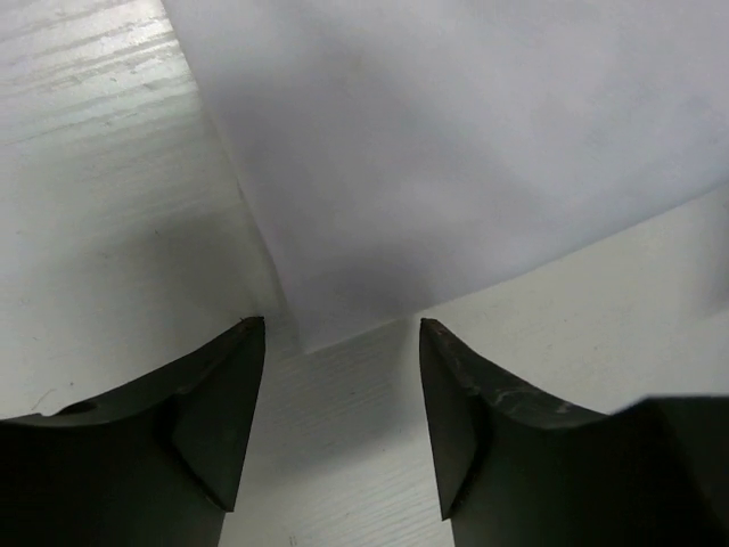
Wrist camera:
Looking through the camera, the spot at pixel column 270, row 52 is about 122 millimetres away.
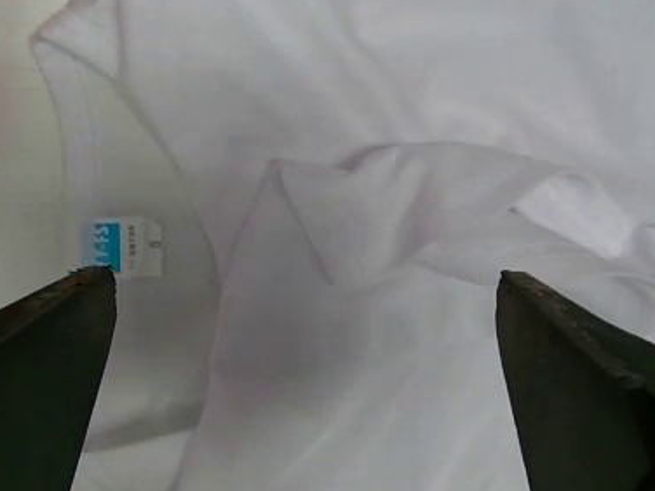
Looking through the camera, the spot at pixel column 274, row 403 is about 297 millimetres away.
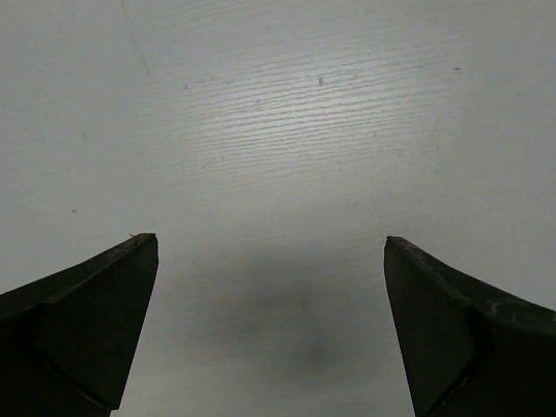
Looking through the camera, the spot at pixel column 348, row 267 is about 275 millimetres away.
